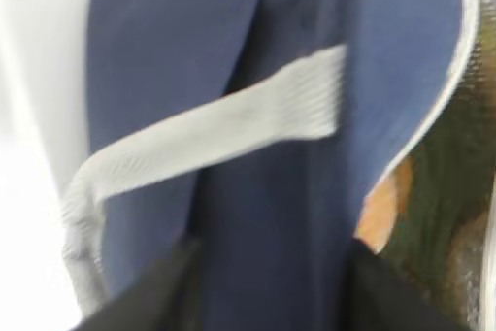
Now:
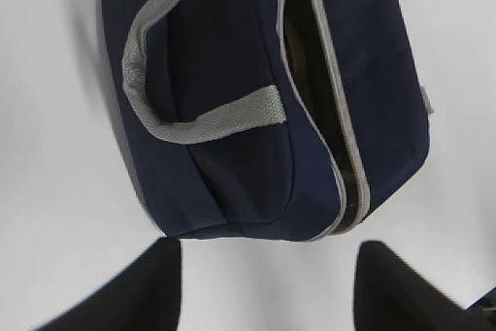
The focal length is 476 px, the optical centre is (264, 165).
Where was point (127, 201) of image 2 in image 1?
hidden
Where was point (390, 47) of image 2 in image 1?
out of view
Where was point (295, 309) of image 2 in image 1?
out of view
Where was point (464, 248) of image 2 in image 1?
out of view
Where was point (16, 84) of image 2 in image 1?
out of view
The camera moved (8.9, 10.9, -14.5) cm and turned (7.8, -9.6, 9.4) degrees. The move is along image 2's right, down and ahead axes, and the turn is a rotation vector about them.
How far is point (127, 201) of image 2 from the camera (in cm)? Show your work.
In image 1: hidden, so can't triangulate
Estimated depth ≈ 42.4 cm
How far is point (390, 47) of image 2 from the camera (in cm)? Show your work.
In image 1: out of view, so can't triangulate
Estimated depth ≈ 30.4 cm
